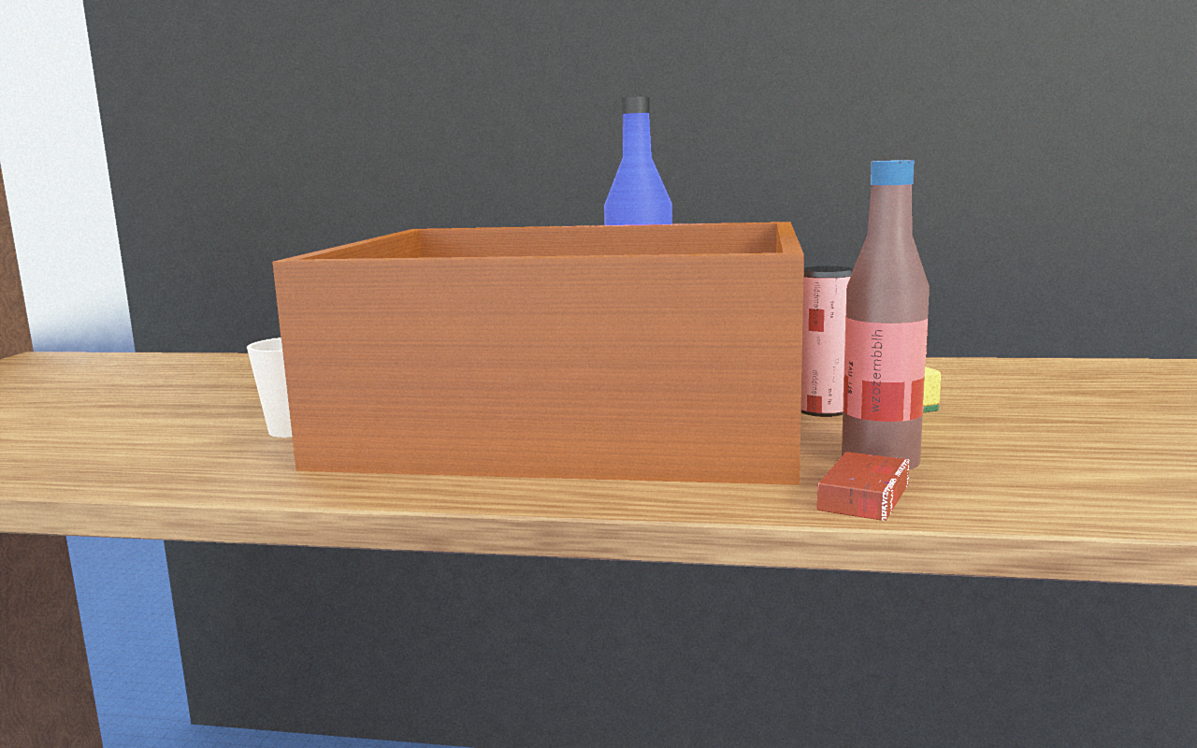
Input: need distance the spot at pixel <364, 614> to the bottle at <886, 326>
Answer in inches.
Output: 46.4
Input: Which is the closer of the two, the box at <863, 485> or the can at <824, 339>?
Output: box
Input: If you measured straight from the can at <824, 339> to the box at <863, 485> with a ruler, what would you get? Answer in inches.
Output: 9.4
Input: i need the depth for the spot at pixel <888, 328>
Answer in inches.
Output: 26.9
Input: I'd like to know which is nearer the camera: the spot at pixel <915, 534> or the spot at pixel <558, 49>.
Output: spot at pixel <915, 534>
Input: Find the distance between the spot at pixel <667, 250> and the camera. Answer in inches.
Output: 37.4
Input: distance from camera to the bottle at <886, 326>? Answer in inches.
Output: 26.9
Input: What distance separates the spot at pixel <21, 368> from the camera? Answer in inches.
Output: 46.5
